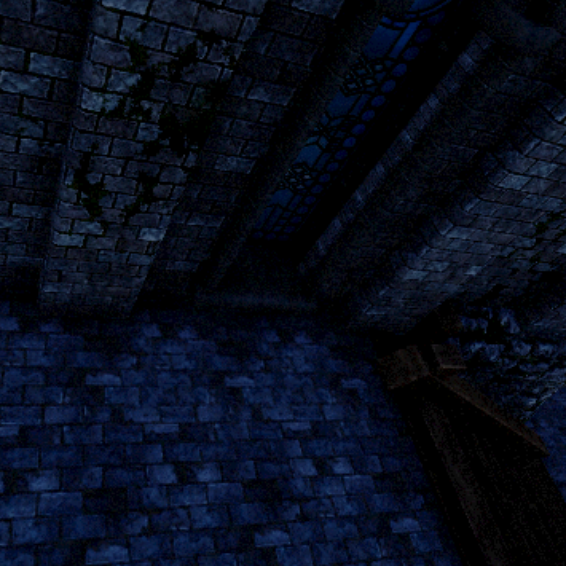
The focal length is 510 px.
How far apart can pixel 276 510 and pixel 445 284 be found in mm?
3217

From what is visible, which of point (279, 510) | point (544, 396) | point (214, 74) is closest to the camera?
point (214, 74)

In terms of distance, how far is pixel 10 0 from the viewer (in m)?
2.75

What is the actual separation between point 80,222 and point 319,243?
273cm

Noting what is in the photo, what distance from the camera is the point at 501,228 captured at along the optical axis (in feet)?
19.0

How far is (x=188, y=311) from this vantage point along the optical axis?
596 cm

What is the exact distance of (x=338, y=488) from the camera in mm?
5590

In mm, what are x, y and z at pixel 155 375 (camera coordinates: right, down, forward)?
(-1358, 948, 5300)

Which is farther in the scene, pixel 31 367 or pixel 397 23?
pixel 31 367

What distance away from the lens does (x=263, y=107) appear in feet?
13.0

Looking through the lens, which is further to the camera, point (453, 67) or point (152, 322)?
point (152, 322)

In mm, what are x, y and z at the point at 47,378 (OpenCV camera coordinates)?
(-2286, 919, 4721)

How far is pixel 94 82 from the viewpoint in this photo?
307 centimetres

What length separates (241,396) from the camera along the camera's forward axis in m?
5.66

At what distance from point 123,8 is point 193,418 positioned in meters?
3.88

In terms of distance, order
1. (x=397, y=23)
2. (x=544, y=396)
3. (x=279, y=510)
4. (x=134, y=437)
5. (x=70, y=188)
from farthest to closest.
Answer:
1. (x=544, y=396)
2. (x=279, y=510)
3. (x=134, y=437)
4. (x=397, y=23)
5. (x=70, y=188)

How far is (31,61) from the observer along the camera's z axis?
3.10m

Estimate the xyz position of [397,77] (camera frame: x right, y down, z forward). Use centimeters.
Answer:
(100, -186, 465)

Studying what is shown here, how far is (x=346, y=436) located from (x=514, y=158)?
3292 millimetres

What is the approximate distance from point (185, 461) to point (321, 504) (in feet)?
4.64

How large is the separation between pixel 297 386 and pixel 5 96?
14.1ft

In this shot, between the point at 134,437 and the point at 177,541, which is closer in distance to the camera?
the point at 177,541

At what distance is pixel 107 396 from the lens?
4923 millimetres
